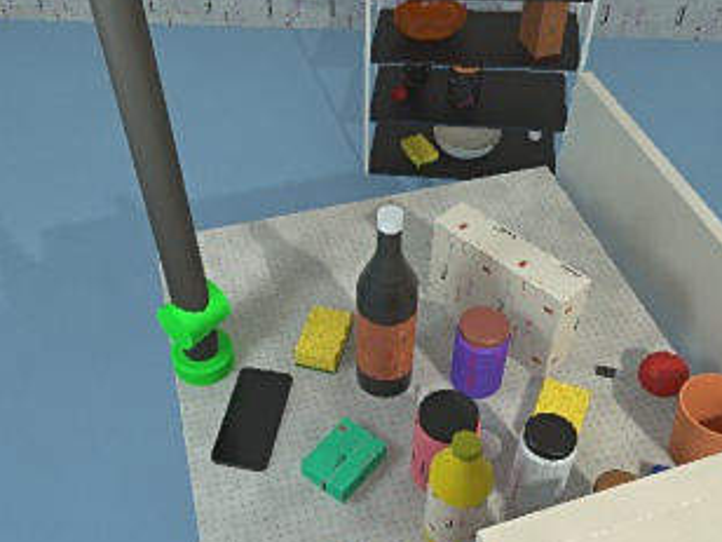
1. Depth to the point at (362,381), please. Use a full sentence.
The distance from the camera to the point at (362,381) is 116.3 centimetres.
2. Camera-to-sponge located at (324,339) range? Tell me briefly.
The sponge located at (324,339) sits 119.3 centimetres from the camera.
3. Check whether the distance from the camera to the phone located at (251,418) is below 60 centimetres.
No
